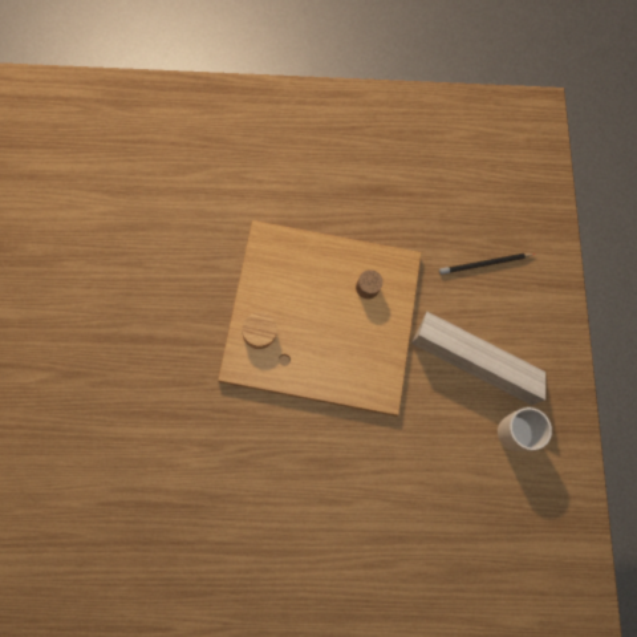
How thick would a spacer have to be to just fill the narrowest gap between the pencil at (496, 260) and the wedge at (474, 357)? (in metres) Roughly 0.05 m.
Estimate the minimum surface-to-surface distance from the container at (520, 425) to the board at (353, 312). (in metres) Roughly 0.11 m.
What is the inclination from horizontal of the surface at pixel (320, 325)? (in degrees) Roughly 0°.
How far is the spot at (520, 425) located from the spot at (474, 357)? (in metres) Roughly 0.10 m.
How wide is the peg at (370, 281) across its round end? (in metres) Roughly 0.03 m.
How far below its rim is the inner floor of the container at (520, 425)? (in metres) Roughly 0.04 m.
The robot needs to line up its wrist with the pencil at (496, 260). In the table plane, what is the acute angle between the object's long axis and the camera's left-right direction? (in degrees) Roughly 13°.
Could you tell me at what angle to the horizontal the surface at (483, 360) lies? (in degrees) Roughly 40°.
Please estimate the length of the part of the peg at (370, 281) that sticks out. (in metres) Roughly 0.02 m.
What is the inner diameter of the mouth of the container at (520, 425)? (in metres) Roughly 0.04 m.
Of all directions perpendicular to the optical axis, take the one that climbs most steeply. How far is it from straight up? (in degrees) Roughly 73°.
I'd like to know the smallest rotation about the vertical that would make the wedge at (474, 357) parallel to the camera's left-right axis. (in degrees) Roughly 27°.
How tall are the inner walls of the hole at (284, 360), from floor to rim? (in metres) Roughly 0.01 m.
